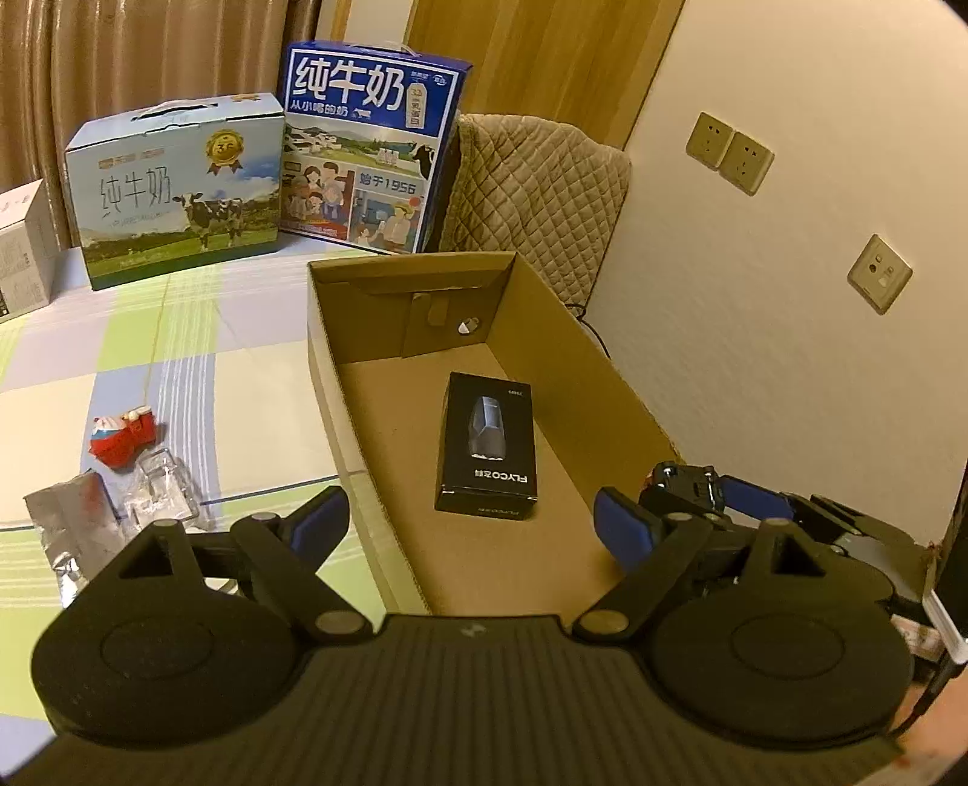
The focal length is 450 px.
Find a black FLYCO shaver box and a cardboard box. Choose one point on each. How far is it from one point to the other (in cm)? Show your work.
Black FLYCO shaver box: at (485, 465), depth ≈ 36.2 cm
Cardboard box: at (173, 184), depth ≈ 39.9 cm
Offset in the image plane ≈ 46.3 cm
Depth offset = 39.9 − 36.2 = 3.7 cm
Total distance = √(offset in the image plane² + depth offset²) = √(46.3² + 3.7²) = 46.4 cm
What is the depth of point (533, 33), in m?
0.545
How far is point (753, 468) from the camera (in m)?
0.694
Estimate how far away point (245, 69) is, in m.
0.952
